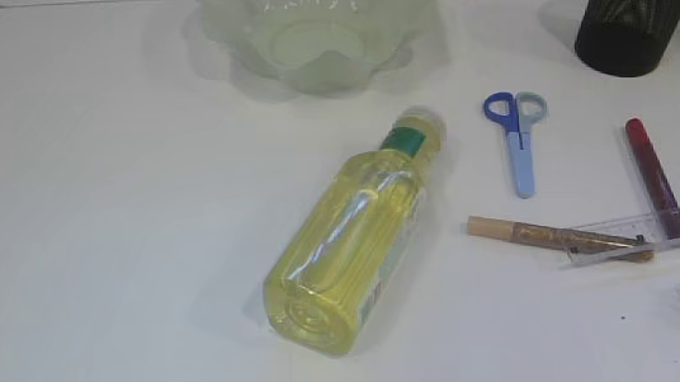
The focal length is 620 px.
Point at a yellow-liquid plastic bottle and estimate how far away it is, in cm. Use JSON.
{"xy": [325, 284], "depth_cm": 36.0}
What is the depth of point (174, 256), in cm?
44.7
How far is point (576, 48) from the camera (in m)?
0.597
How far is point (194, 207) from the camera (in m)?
0.475
